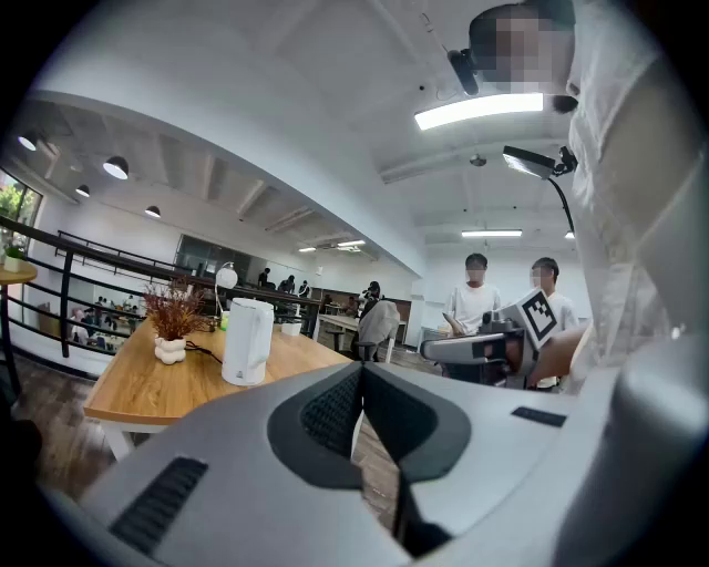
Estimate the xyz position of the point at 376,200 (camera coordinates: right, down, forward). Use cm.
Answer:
(36.7, -149.4, 284.4)

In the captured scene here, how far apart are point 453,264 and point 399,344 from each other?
108.04 inches

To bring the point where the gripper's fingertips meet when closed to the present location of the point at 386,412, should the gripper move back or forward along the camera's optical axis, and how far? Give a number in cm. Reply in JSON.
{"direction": "back", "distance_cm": 3.4}

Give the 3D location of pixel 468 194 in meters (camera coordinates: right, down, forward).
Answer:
(2.165, -1.718, 2.651)

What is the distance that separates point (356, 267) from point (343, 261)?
600 mm

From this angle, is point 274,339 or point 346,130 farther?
point 346,130

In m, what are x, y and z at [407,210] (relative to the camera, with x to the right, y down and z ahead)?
(1.214, -1.714, 3.693)

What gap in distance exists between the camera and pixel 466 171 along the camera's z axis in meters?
2.199

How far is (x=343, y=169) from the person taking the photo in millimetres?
2220

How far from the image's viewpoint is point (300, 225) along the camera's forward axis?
5.611 meters

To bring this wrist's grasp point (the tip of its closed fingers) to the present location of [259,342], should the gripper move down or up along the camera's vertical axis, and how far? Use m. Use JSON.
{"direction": "down", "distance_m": 0.123}

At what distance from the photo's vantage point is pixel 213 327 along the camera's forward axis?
74.7 cm

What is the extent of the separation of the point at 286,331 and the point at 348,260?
5.079 meters

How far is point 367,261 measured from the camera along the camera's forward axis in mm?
5661

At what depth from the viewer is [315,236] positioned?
6.004 m

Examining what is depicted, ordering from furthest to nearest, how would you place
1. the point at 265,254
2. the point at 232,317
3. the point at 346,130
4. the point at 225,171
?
the point at 265,254
the point at 225,171
the point at 346,130
the point at 232,317

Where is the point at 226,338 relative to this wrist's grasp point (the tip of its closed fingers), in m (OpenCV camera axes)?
(-0.397, 0.113, 0.306)

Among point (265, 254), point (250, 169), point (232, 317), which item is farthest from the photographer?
point (265, 254)

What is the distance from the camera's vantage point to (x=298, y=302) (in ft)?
6.028

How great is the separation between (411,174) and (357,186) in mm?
1004

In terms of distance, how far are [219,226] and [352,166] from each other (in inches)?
194.72

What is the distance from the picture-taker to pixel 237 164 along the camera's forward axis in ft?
4.104

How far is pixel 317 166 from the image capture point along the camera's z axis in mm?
1860

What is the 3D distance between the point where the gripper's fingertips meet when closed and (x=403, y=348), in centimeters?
477.7

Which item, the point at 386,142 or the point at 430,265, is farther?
the point at 430,265

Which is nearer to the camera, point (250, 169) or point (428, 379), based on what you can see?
point (428, 379)

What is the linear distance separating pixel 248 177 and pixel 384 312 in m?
4.645
